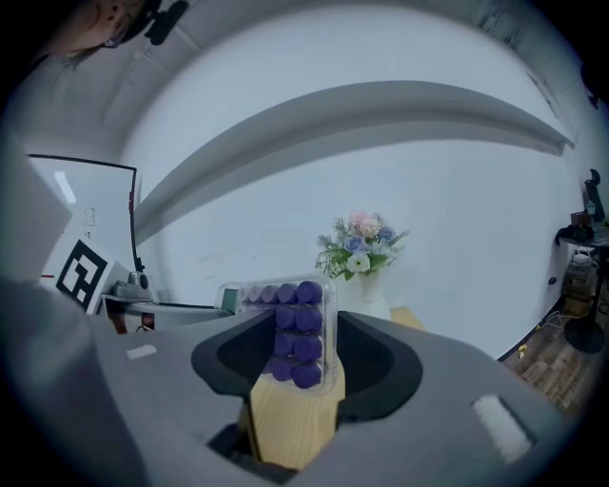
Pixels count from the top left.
Depth comparison of point column 366, row 127 and point column 251, row 160: the farther is point column 251, row 160.
Depth comparison of point column 186, row 185 and point column 284, row 116: the farther is point column 186, row 185.
The z-distance from the camera to point column 421, row 127 is 39.5 cm.
Measured point to point, point column 421, row 127 and point column 186, row 185 are 115.1 cm apart.
From the lens, point column 324, row 116 is about 43.5 cm away.
From the look of it, point column 304, row 268 is 51.5 cm from the camera.
The estimated distance from point column 284, row 116 to point column 366, row 127 is 31.2 cm.
